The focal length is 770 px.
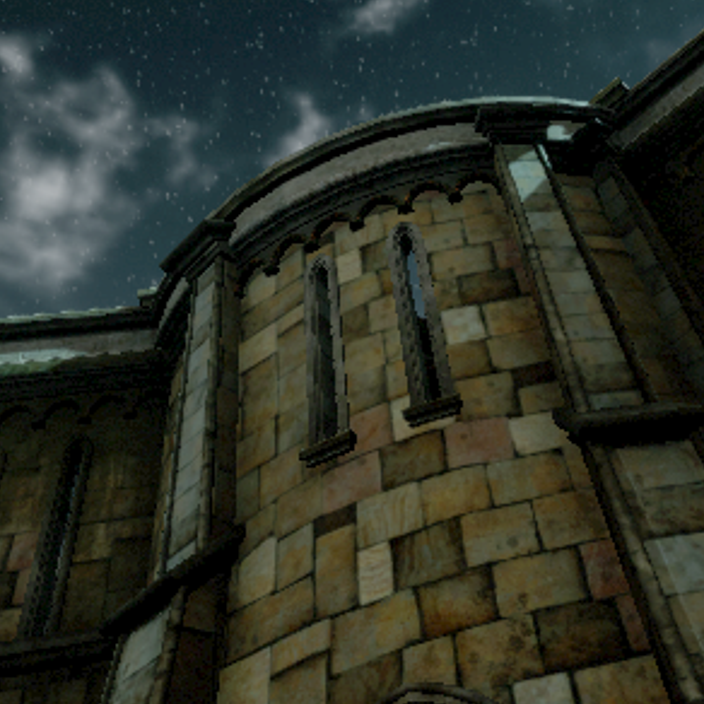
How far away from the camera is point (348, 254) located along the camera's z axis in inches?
338

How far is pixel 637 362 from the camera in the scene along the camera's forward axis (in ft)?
20.9

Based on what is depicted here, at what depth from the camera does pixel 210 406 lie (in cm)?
812

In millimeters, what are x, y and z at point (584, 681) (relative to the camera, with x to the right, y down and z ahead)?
(1542, 2109, 5042)

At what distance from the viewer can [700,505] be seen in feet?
16.9

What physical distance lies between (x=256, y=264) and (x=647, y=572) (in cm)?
603

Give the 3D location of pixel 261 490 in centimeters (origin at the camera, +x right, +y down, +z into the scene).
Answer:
(-75, 122, 749)

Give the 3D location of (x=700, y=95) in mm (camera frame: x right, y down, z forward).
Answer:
(3993, -2955, 8051)

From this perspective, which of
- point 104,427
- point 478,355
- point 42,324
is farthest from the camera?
point 42,324

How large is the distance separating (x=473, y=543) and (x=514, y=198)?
3.72 m

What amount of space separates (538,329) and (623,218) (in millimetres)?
2034

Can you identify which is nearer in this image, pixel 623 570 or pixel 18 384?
pixel 623 570

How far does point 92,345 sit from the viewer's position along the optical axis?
1124 cm

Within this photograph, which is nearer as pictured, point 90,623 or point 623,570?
point 623,570

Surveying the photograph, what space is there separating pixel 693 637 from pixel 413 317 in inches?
162

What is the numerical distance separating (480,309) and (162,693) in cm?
404

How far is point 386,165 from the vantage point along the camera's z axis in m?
8.84

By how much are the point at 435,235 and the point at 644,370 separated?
2.89 meters

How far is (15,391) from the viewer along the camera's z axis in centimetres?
1073

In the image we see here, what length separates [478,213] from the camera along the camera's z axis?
834 cm

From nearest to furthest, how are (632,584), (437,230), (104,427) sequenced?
(632,584) → (437,230) → (104,427)

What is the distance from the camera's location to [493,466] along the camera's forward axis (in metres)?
6.32

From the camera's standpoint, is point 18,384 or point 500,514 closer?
point 500,514
